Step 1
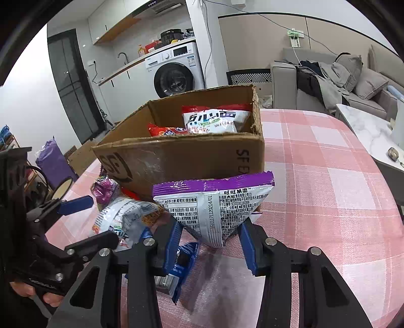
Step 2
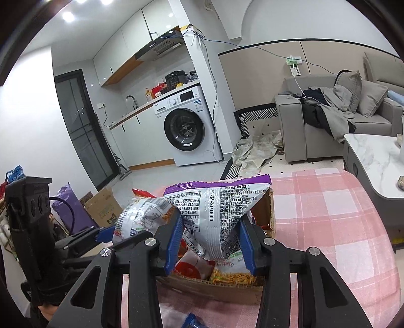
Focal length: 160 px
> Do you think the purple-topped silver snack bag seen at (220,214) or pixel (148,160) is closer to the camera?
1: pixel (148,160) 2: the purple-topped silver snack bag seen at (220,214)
2
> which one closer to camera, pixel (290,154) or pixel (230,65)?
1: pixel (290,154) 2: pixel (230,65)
1
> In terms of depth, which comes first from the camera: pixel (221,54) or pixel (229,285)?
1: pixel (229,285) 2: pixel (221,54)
1
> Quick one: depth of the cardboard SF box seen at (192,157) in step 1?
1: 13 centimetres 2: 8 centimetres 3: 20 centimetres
1
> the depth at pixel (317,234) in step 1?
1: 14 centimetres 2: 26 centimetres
1
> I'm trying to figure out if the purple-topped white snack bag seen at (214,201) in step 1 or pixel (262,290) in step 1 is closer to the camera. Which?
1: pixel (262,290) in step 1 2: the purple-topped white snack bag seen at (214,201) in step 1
2
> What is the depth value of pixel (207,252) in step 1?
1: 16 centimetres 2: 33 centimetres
1
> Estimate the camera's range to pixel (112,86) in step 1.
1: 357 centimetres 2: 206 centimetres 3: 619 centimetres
2
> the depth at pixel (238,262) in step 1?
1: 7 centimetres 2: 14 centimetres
2
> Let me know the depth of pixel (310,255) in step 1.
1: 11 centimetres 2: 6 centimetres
2
